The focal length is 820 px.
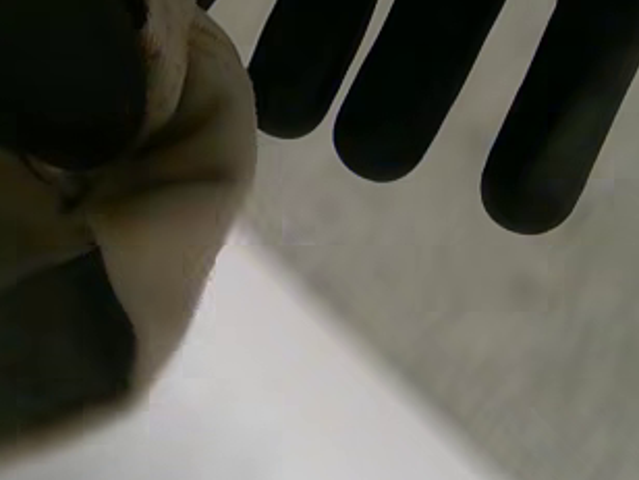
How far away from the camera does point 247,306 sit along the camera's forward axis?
0.471m

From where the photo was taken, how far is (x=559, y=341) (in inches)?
21.44

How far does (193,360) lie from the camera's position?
371 mm

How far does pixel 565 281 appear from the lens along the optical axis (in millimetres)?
537

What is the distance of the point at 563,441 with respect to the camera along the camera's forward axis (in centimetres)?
55.5

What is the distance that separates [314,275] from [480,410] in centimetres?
14.4

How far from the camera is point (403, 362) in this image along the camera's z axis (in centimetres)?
56.7

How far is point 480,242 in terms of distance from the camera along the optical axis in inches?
21.46

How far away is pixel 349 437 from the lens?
1.430 feet

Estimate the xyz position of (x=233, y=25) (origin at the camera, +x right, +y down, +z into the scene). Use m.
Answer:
(-0.061, -0.150, 0.565)

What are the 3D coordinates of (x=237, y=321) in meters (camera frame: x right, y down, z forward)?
(-0.045, 0.044, 0.445)

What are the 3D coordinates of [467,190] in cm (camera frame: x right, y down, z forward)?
(9.6, -3.3, 54.1)

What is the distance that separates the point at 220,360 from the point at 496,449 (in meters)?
0.252

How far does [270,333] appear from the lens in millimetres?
467
